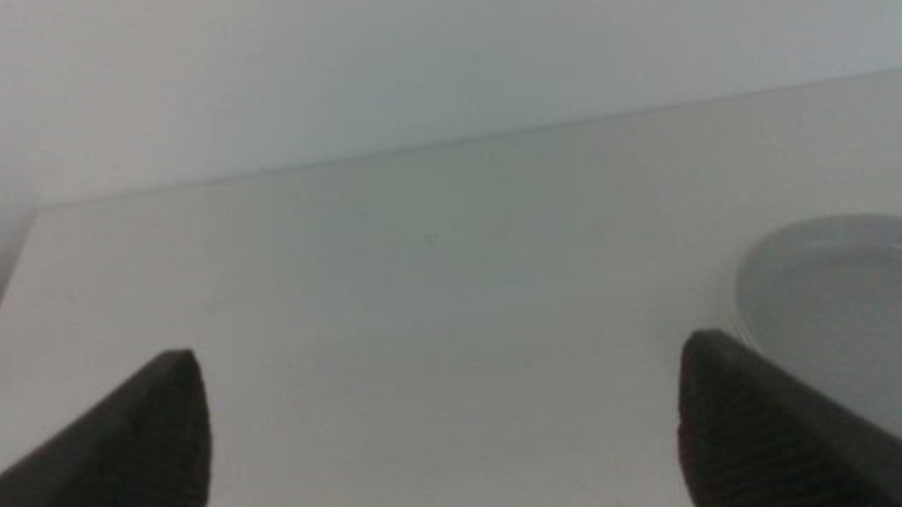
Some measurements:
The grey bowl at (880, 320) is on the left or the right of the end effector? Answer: right
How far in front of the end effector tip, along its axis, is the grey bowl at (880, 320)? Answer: 29.4 centimetres
